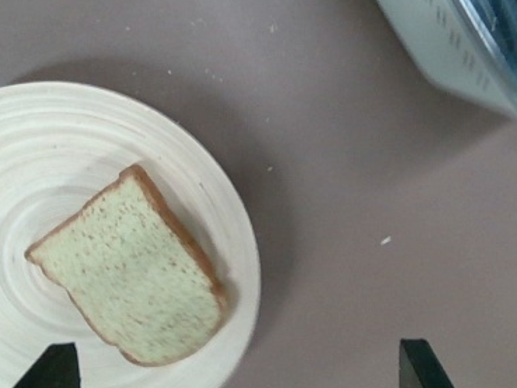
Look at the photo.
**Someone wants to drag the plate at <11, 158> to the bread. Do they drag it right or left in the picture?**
right

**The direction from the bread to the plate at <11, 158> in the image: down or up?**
up

